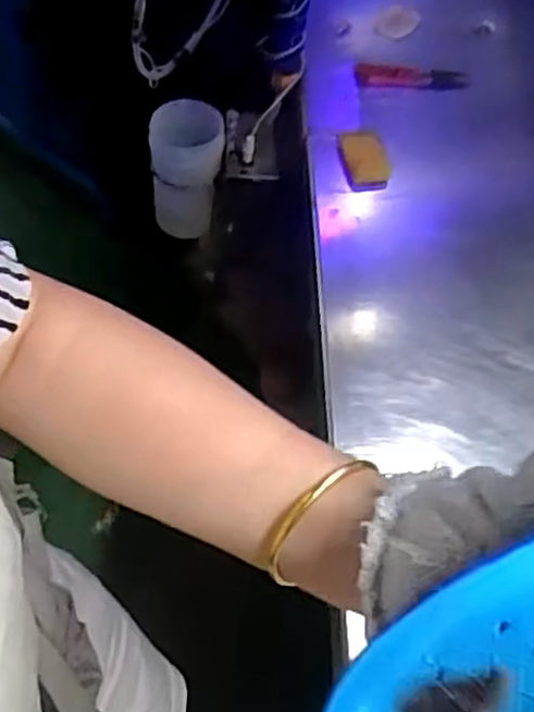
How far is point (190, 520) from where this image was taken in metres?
0.34

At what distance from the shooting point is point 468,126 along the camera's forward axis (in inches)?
30.48

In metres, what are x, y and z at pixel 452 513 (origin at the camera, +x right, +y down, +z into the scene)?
(0.060, 0.052, 0.274)

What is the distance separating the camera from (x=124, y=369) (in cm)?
32.9

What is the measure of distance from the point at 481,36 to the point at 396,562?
64.8 cm

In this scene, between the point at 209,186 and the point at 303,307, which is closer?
the point at 209,186

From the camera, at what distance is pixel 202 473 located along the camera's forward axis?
0.32 m

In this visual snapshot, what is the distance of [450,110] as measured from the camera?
30.00 inches

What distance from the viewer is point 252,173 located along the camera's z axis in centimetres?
74.8

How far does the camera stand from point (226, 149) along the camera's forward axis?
0.77 meters

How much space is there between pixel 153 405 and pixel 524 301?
0.41 metres

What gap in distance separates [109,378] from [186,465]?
48mm

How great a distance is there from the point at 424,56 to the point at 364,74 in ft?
0.26

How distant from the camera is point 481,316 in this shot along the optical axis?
0.64 m

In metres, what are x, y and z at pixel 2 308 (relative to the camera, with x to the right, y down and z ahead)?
(-0.108, -0.019, 0.310)

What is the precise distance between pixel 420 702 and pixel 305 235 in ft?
1.95

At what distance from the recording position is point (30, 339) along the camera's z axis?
12.82 inches

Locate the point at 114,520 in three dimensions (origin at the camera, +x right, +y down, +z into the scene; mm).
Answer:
(-246, 262, 1243)

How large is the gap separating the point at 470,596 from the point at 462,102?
60.9cm
